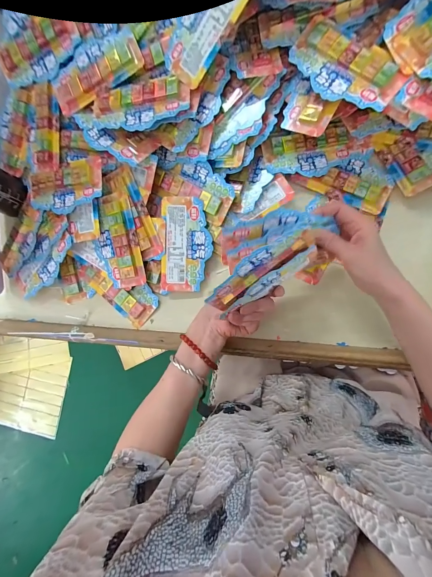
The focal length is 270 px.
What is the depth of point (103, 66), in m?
0.397
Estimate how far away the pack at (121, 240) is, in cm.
43.7
